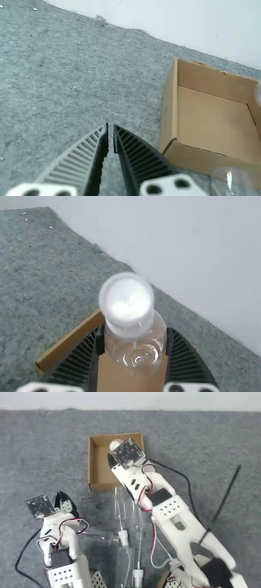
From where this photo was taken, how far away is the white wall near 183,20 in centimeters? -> Approx. 41.8 centimeters
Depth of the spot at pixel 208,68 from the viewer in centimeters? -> Approx. 29.1 centimeters
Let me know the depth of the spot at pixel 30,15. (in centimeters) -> Approx. 37.1 centimeters
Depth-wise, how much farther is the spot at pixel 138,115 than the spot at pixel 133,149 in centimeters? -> Approx. 15.0 centimeters
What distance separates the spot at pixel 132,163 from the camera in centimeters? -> Approx. 9.6 centimeters
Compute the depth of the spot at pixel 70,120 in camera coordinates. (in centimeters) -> Approx. 23.5 centimeters
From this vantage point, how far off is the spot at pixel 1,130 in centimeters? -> Approx. 20.9 centimeters
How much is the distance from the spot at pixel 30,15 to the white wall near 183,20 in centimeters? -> Approx. 32.6 centimeters
